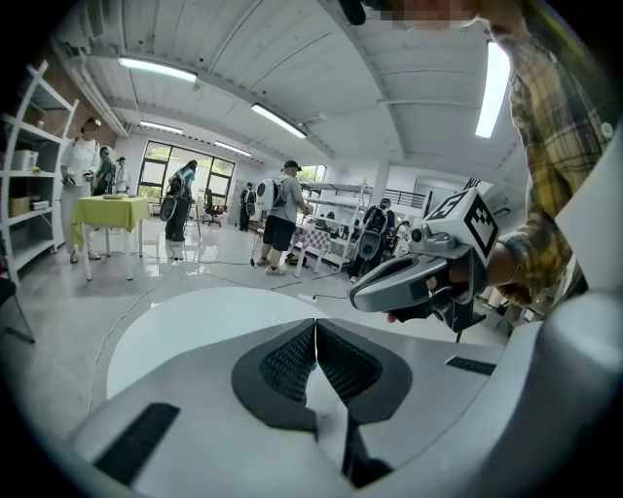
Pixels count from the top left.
[request] Is pixel (384, 280) further back in the scene than pixel (436, 158)?
[reply] no
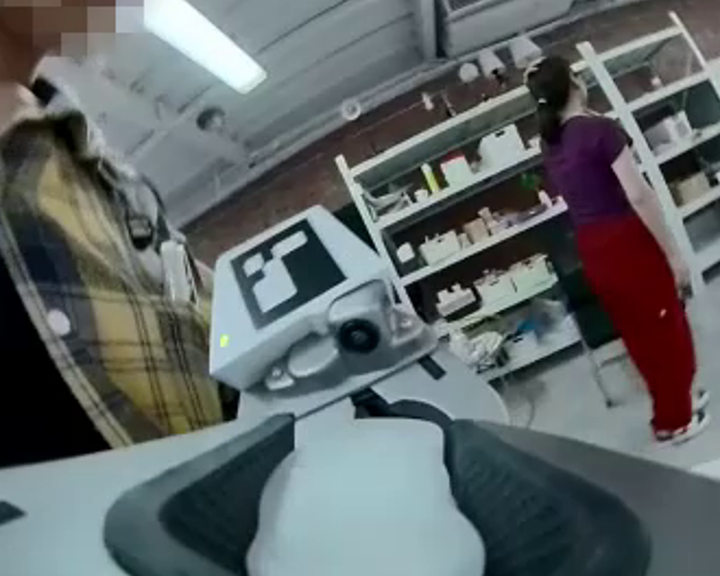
[request] Is pixel (415, 110) further back in the scene than pixel (489, 319)?
[reply] yes
